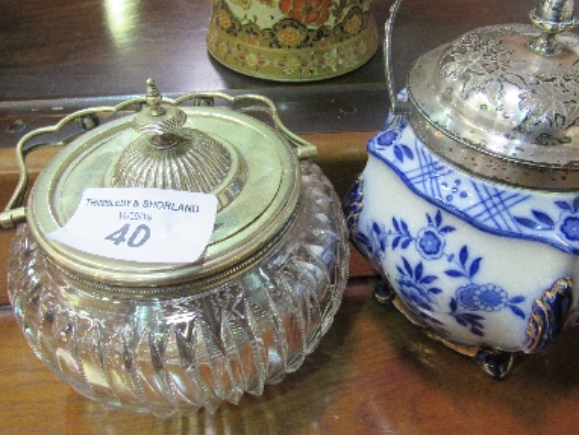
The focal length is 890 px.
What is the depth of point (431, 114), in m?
0.43
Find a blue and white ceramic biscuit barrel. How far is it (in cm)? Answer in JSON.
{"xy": [511, 175], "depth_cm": 41.2}
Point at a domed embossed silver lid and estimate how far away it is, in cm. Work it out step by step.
Pixel: (170, 164)
Edges: (6, 206), (316, 152)
Apparent size = sqrt((316 - 6)^2 + (206 - 152)^2) = 315 px
Physical size: about 15.0 cm
Distance = focal length * physical size / apparent size = 890 * 15.0 / 315 = 42.4 cm
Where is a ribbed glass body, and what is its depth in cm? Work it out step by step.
Pixel: (188, 317)
Edges: (34, 347), (343, 287)
Apparent size = sqrt((343 - 34)^2 + (347 - 287)^2) = 315 px
Physical size: about 15.1 cm
Distance = focal length * physical size / apparent size = 890 * 15.1 / 315 = 42.7 cm
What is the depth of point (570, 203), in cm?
41.4
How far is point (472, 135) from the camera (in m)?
0.42
